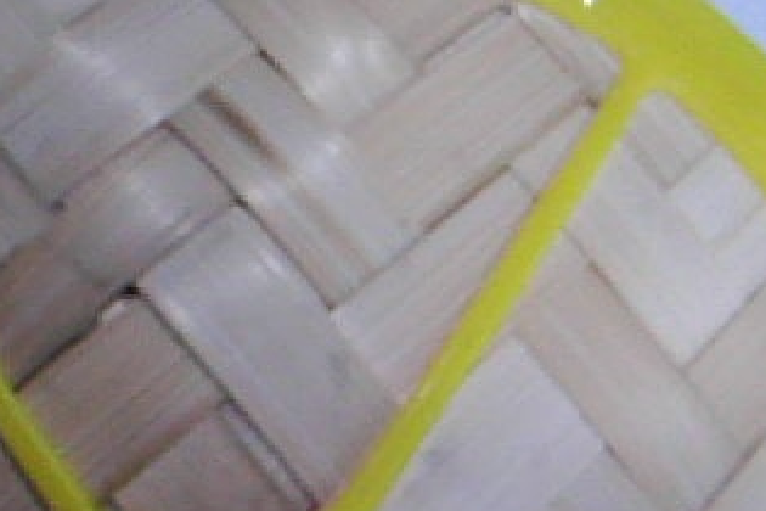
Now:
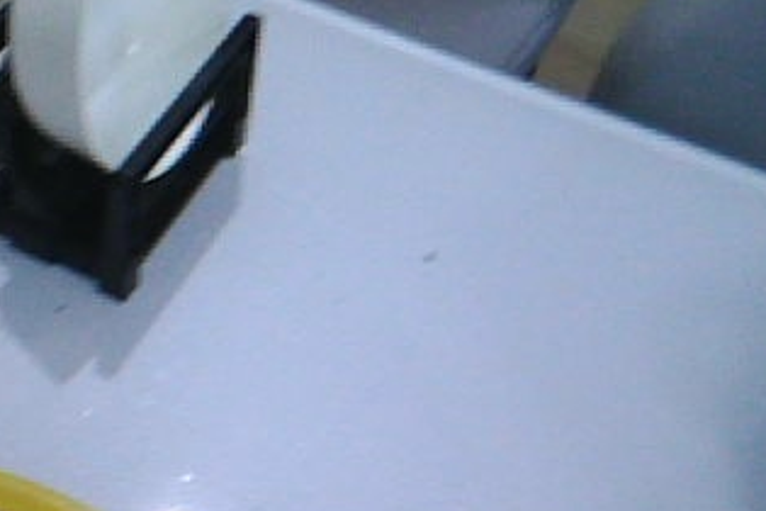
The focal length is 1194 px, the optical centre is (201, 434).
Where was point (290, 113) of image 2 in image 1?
out of view
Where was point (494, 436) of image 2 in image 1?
out of view
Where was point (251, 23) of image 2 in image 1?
out of view
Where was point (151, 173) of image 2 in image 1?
out of view
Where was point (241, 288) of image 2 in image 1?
out of view
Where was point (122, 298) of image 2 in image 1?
out of view
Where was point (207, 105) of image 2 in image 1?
out of view
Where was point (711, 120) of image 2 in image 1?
out of view
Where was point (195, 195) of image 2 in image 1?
out of view
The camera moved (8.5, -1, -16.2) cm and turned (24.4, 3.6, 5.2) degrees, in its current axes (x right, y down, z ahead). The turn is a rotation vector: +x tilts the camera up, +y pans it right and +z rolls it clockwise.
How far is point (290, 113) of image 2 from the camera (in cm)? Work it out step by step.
Same point in image 1: out of view, so can't triangulate
Depth ≈ 60.3 cm
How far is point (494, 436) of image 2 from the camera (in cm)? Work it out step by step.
Same point in image 1: out of view, so can't triangulate
Depth ≈ 51.8 cm
